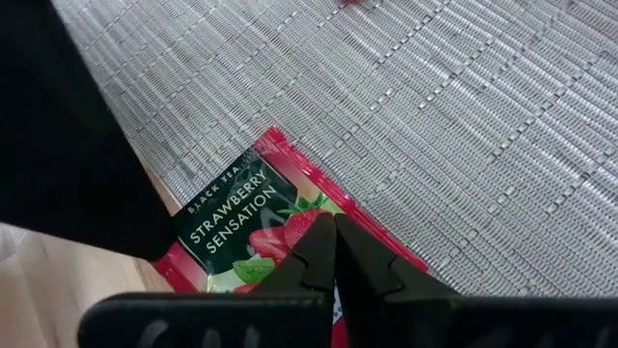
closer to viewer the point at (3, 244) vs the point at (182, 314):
point at (182, 314)
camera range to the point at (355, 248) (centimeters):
8.0
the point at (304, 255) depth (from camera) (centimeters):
7.4
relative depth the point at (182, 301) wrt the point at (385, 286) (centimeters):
-2.8
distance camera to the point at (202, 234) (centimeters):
12.5
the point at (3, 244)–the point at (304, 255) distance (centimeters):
19.7
